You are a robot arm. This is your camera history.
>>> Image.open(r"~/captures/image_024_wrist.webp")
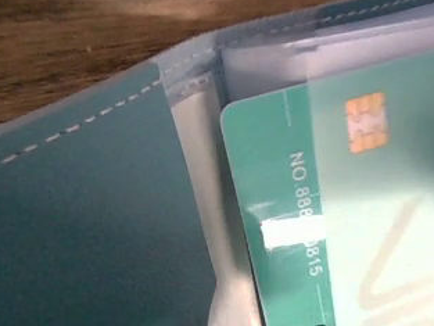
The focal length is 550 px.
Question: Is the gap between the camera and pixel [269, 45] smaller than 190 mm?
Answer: yes

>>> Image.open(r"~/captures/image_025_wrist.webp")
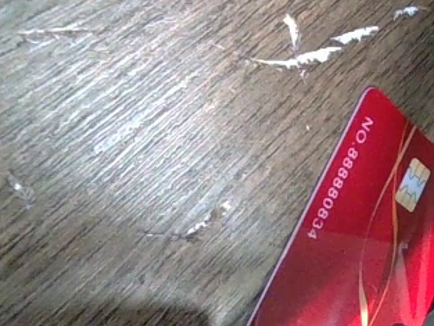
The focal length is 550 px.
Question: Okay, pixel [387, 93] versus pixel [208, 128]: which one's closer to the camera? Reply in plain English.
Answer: Between pixel [387, 93] and pixel [208, 128], the lens is nearest to pixel [208, 128].

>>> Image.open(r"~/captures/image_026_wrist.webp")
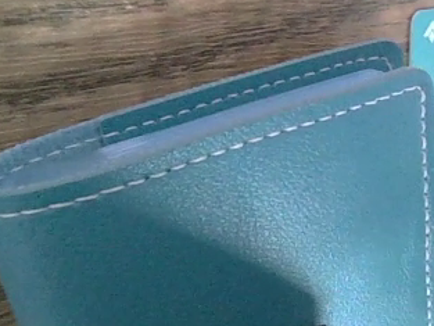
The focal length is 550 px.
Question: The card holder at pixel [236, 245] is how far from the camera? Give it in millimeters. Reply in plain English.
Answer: The estimated depth of the card holder at pixel [236, 245] from the camera is 82 mm.

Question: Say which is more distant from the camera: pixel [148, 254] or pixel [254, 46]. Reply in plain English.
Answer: Of pixel [148, 254] and pixel [254, 46], the one sitting further away is pixel [254, 46].

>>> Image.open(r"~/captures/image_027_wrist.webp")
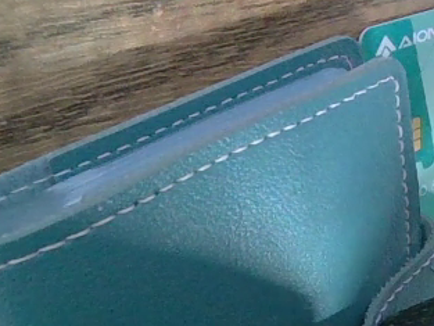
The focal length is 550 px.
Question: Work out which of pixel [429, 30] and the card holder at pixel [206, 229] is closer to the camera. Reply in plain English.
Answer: Between pixel [429, 30] and the card holder at pixel [206, 229], the lens is nearest to the card holder at pixel [206, 229].

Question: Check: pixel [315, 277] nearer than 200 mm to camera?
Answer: yes

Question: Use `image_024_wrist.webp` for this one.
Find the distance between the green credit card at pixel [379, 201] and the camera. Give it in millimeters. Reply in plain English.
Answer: The z-distance from the camera to the green credit card at pixel [379, 201] is 107 mm.

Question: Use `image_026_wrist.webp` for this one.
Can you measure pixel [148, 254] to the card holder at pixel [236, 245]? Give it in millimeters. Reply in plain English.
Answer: The real-world distance between pixel [148, 254] and the card holder at pixel [236, 245] is approximately 13 mm.

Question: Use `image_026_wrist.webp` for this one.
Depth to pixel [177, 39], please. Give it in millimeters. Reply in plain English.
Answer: Relative to the camera, pixel [177, 39] sits at a depth of 92 mm.

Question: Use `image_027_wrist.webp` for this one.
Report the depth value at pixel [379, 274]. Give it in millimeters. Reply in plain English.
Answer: Measured from the camera, pixel [379, 274] is 100 mm away.

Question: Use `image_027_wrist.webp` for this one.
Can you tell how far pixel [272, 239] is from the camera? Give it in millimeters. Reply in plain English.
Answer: The depth of pixel [272, 239] is 84 mm.

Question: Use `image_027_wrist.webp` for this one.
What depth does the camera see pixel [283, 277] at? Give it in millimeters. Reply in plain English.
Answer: From where the picture was taken, pixel [283, 277] is about 87 mm away.

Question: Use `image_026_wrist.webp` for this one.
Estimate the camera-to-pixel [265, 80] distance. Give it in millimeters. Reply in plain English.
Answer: Pixel [265, 80] is at a depth of 92 mm.

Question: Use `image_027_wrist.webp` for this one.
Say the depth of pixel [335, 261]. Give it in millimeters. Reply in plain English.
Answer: The camera sees pixel [335, 261] at a depth of 93 mm.

